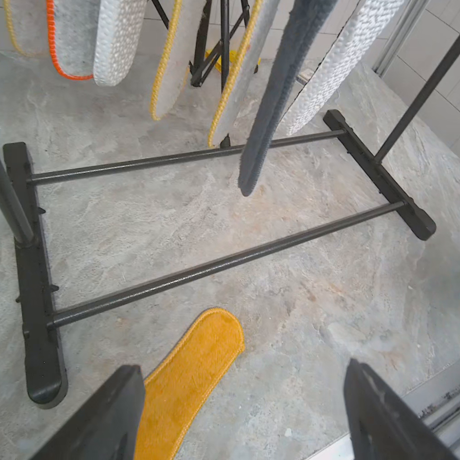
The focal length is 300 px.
To point right at the fuzzy mustard insole at (x=181, y=383), I need to shift 64 mm to the left and 200 mm down.
The approach-axis offset between the TCP and the fuzzy mustard insole at (x=181, y=383) is 131 mm.
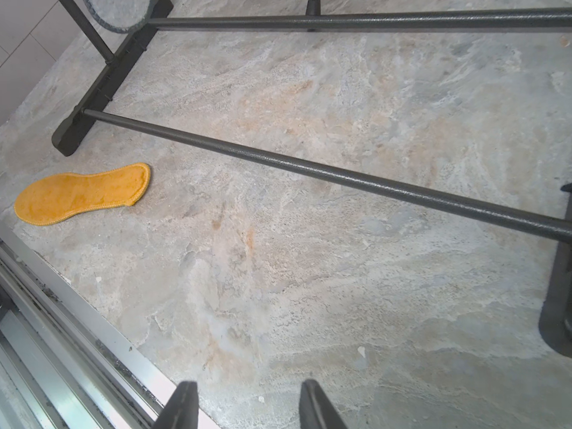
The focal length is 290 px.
The approach-axis offset between the TCP and the fuzzy mustard insole at (x=61, y=196) is 307 mm.
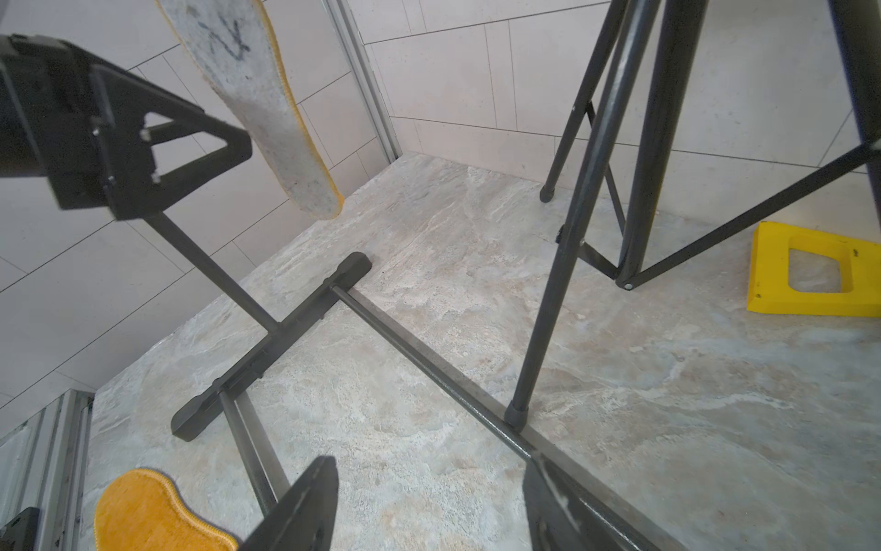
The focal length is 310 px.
The approach-axis offset between the TCP and the orange-edged insole at (x=145, y=519) is 131 mm.
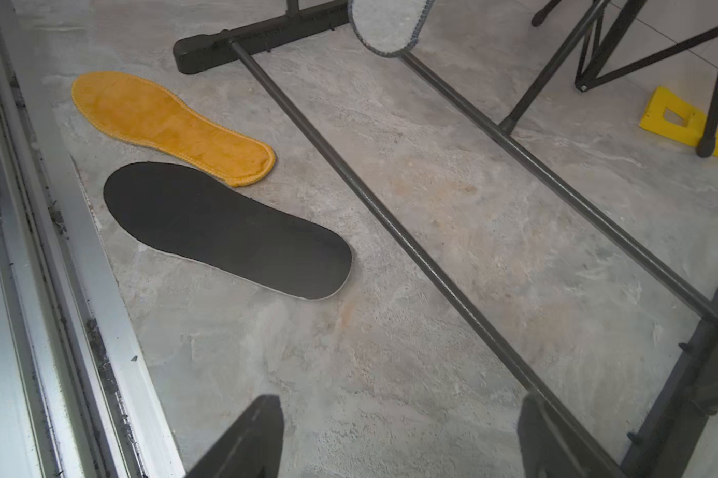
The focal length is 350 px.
The approach-axis offset between the TCP and the fuzzy mustard insole at (x=127, y=104) is 319 mm.
